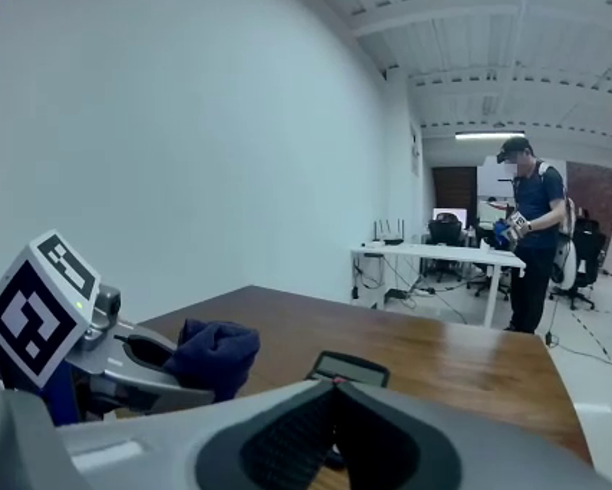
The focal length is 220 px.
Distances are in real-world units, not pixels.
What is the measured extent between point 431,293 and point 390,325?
230.9 cm

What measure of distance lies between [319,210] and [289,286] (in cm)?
48.6

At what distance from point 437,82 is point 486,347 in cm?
324.3

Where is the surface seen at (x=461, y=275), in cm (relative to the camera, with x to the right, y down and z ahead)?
(244.6, 42.4, 288.8)

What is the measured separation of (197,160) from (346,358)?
788 millimetres

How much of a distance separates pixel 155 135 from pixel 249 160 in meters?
0.377

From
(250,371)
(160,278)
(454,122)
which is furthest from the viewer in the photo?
(454,122)

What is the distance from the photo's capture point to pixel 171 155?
2.189 ft

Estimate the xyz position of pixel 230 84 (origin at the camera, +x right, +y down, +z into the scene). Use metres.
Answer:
(-0.327, -0.674, 0.817)

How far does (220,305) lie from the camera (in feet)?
2.231

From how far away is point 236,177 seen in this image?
2.836 feet

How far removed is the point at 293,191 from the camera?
1.122m

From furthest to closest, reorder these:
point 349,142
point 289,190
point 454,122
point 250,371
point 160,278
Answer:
point 454,122, point 349,142, point 289,190, point 160,278, point 250,371

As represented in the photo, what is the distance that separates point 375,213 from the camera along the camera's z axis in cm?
195.2

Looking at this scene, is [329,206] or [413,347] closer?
[413,347]

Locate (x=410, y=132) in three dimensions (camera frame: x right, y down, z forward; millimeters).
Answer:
(1092, -1259, 2121)

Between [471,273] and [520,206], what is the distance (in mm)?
2292

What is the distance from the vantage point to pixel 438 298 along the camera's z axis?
2.177m

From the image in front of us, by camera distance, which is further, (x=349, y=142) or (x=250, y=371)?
(x=349, y=142)

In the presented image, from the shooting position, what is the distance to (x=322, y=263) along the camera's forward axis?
132.8cm

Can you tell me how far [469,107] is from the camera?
8.098 ft

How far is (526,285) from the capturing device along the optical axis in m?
1.000

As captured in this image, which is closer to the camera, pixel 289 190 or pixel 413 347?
pixel 413 347
